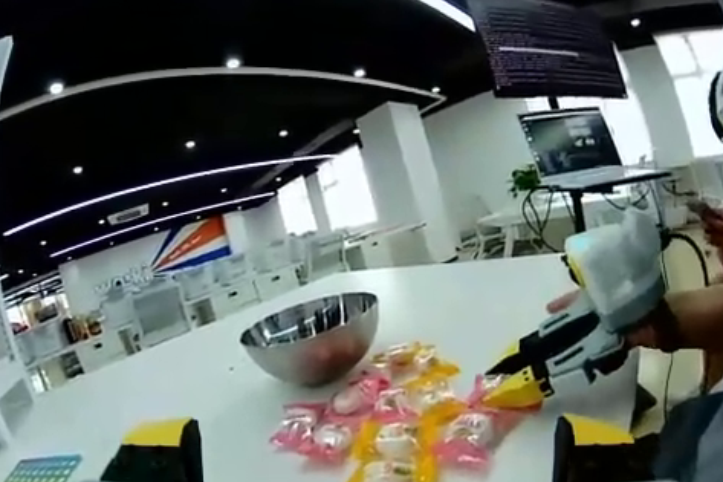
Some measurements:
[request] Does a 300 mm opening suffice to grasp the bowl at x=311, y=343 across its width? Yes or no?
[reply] yes
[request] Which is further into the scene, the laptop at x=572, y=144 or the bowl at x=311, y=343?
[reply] the laptop
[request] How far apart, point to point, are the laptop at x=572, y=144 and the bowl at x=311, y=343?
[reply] 987 mm
